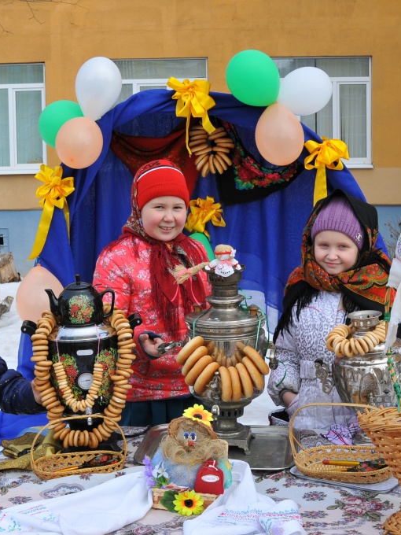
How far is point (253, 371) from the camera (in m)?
2.15
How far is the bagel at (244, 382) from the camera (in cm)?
213.3
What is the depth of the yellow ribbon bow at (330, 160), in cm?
305.5
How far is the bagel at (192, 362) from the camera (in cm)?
213.3
